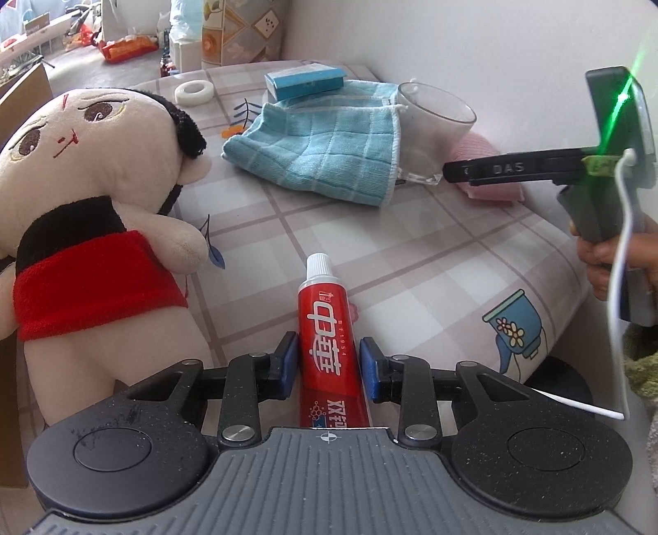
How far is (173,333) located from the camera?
0.398 feet

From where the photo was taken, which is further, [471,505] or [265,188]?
[265,188]

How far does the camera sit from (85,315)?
9.0cm

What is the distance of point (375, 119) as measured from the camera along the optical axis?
0.743ft

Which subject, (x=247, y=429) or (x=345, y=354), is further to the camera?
(x=345, y=354)

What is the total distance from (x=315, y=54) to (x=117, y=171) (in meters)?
0.60

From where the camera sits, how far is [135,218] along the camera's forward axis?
11.6 cm

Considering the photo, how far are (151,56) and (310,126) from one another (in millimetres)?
1954

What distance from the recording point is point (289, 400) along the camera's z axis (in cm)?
13.8

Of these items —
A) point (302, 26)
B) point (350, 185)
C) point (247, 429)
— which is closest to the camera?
point (247, 429)

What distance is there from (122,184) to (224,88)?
0.928ft

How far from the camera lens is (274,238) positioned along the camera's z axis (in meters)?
0.21

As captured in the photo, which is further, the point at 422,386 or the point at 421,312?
the point at 421,312

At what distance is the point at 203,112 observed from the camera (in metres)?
0.28

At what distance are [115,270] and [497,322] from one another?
0.693 feet

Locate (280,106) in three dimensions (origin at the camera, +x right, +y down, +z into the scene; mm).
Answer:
(-48, -156, 263)

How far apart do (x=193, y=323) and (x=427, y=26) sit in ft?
1.45

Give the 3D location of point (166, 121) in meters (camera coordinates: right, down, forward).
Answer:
(-0.094, -0.086, 0.144)

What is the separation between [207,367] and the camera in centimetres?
13.2

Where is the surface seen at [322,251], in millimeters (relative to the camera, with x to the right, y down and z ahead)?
(-6, -13, 206)

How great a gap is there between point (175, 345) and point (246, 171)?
0.17 metres

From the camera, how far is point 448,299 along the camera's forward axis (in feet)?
0.62

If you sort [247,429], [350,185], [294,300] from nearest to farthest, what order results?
[247,429], [294,300], [350,185]
